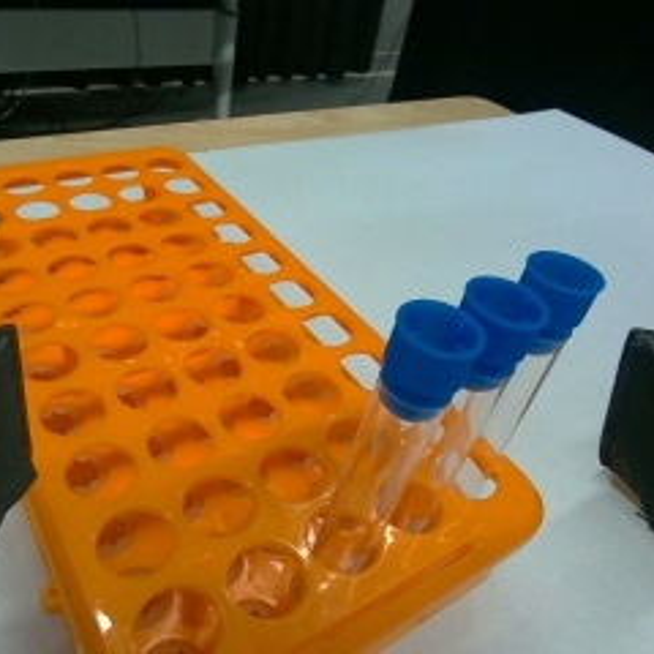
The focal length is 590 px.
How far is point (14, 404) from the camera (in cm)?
8.1
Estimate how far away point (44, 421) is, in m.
0.17
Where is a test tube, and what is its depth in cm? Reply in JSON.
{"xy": [434, 350], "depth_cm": 10.0}
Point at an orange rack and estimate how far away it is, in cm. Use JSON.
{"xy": [200, 355], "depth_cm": 19.3}
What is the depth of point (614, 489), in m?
0.23
